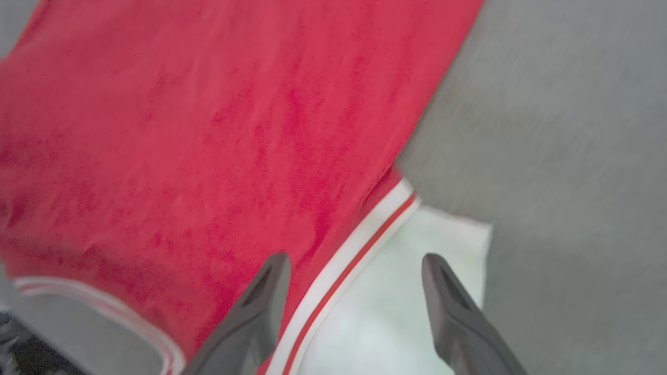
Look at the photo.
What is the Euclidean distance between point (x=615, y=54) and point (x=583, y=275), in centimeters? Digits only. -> 15.6
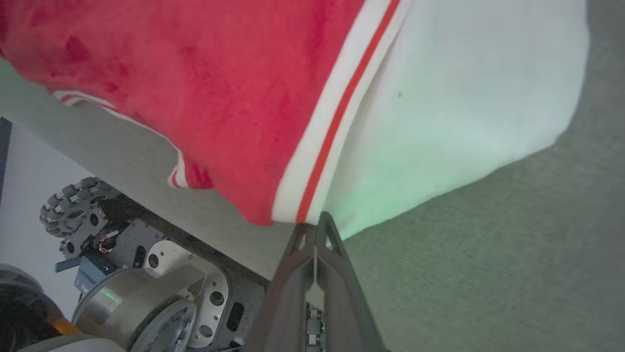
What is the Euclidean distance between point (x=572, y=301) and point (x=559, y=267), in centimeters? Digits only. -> 1.9
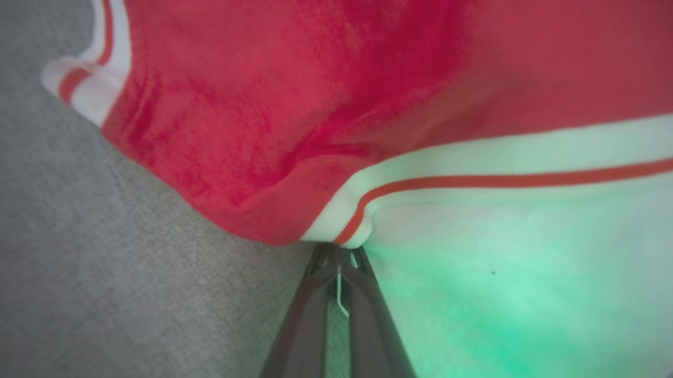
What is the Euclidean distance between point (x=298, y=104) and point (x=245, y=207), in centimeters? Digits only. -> 3.9
